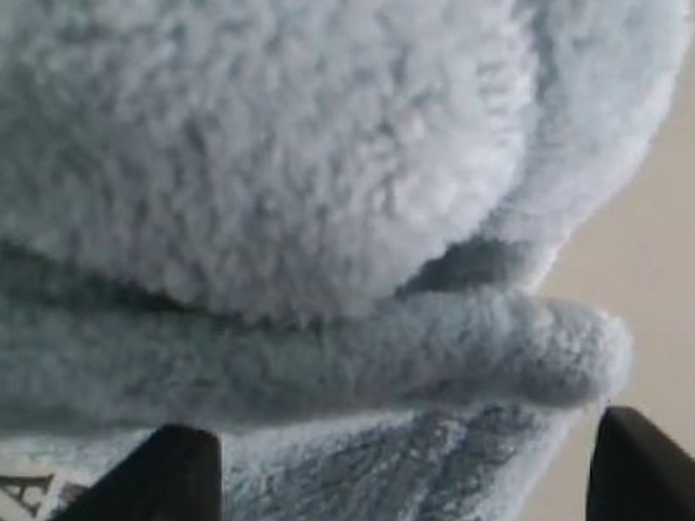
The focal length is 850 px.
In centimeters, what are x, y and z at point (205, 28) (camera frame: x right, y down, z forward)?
(-1.2, -2.0, 7.5)

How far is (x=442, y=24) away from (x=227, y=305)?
0.039 meters

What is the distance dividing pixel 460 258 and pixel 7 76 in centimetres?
5.7

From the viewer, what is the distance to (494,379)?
0.110 meters

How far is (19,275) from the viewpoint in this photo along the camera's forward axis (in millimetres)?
99

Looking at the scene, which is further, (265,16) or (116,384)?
(116,384)

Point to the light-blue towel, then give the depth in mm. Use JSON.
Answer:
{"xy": [265, 124], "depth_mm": 80}

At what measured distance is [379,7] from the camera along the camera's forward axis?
0.077 metres

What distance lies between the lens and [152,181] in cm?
8.3

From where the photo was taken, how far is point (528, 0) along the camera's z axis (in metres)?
0.079

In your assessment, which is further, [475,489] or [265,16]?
[475,489]

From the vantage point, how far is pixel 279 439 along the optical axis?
0.457 ft

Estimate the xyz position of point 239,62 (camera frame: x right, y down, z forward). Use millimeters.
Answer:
(-10, -18, 77)

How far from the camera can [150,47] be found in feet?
0.249

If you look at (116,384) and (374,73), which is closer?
(374,73)

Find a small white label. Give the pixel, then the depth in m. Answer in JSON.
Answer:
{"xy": [4, 497], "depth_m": 0.150}

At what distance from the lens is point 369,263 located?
9.2cm

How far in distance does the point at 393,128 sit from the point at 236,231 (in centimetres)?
1.9
